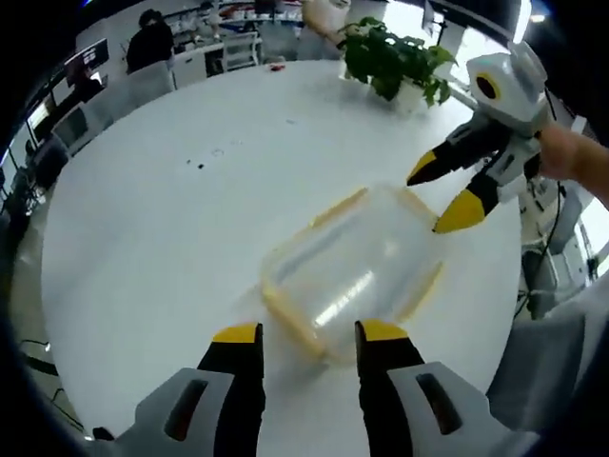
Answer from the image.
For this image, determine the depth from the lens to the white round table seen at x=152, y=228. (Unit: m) about 0.217 m
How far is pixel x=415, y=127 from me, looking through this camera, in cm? about 47.1 cm
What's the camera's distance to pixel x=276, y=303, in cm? about 19.4 cm
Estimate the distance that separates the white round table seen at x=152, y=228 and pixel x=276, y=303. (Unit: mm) about 199 mm
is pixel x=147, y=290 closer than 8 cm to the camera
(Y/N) N
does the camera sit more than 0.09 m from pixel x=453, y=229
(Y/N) Y
